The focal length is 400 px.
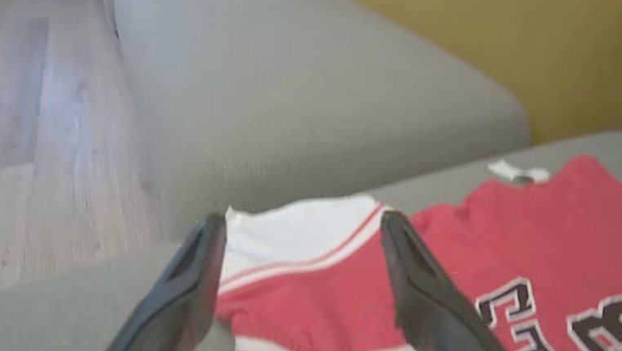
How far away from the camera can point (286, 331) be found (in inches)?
8.82

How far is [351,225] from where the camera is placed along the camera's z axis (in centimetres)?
31.9

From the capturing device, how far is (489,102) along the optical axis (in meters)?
0.626

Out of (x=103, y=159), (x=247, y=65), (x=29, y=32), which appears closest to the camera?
(x=247, y=65)

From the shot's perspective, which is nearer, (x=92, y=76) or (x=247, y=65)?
(x=247, y=65)

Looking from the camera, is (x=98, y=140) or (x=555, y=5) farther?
(x=98, y=140)

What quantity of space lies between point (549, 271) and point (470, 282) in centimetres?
6.4

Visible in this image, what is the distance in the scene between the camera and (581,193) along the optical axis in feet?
1.267

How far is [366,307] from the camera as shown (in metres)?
0.251

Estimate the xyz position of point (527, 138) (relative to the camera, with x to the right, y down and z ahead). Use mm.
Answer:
(359, -62, 673)

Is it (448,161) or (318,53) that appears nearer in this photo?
(448,161)

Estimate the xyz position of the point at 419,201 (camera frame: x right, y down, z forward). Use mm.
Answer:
(100, 24, 372)

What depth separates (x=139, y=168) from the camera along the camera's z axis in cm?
96.4

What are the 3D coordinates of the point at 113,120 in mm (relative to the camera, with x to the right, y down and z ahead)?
(-563, -157, 1125)

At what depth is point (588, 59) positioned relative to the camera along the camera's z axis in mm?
611

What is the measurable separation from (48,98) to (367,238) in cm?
126.0

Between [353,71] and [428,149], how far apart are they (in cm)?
16.4

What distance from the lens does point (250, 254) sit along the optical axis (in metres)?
0.290

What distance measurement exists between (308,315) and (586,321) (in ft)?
0.589

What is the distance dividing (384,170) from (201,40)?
391mm

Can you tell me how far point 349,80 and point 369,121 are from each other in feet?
0.298

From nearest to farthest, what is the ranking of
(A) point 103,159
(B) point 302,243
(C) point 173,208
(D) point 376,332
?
(D) point 376,332, (B) point 302,243, (C) point 173,208, (A) point 103,159

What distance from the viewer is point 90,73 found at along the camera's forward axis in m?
1.351
